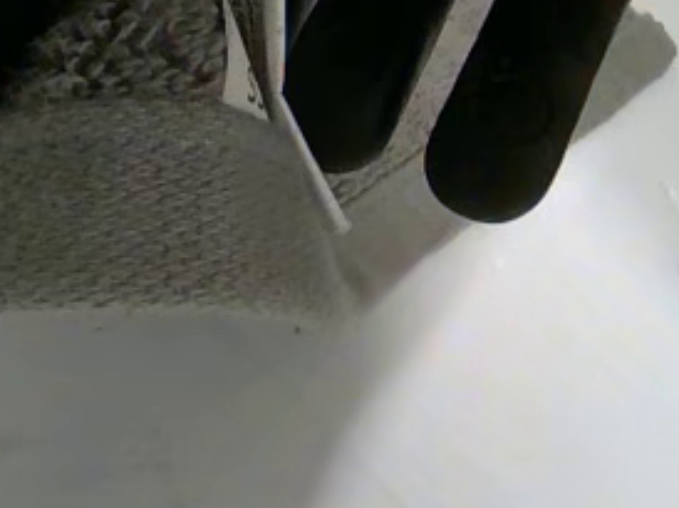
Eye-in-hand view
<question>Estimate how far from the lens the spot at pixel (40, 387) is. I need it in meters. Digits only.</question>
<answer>0.141</answer>
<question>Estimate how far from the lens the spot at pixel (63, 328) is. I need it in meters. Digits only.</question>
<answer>0.151</answer>
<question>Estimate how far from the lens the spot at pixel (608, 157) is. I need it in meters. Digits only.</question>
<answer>0.301</answer>
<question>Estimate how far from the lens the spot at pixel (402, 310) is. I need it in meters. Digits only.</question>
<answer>0.202</answer>
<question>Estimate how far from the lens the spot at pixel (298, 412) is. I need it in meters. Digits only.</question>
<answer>0.168</answer>
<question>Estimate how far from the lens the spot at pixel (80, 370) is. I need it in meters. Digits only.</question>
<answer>0.148</answer>
